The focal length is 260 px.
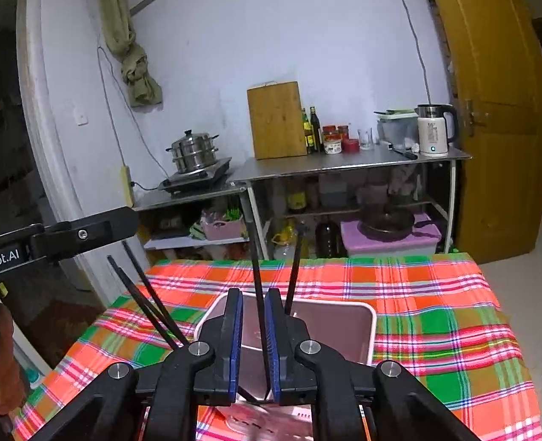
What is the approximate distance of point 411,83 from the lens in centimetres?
124.8

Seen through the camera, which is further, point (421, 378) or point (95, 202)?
point (95, 202)

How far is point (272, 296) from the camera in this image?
11.0cm

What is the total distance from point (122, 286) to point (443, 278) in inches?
58.76

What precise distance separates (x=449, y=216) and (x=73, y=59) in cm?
212.1

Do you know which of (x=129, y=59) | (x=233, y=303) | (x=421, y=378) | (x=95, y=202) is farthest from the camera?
(x=129, y=59)

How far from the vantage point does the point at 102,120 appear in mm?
1150

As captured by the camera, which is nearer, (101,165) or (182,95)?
(101,165)

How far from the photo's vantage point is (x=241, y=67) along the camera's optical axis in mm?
1380

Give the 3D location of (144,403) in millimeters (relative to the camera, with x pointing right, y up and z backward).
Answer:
(-36, -54, -57)

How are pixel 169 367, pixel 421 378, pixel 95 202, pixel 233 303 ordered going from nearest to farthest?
1. pixel 169 367
2. pixel 233 303
3. pixel 421 378
4. pixel 95 202

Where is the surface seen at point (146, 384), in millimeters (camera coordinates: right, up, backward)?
(-35, -48, -59)

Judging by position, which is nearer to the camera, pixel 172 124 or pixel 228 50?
pixel 228 50

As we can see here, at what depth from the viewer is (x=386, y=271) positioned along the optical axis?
1.460 ft

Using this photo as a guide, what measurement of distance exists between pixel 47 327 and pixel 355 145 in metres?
2.547

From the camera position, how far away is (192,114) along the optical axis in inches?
60.50

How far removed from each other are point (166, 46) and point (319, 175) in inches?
51.44

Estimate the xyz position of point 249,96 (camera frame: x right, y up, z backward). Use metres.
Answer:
(-0.120, 0.744, -1.441)

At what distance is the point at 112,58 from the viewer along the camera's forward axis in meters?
1.172

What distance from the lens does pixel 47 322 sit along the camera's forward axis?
1429 millimetres

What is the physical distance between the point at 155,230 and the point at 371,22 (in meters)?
1.831

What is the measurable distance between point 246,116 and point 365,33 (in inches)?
35.93

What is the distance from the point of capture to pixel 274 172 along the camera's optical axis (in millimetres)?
1207
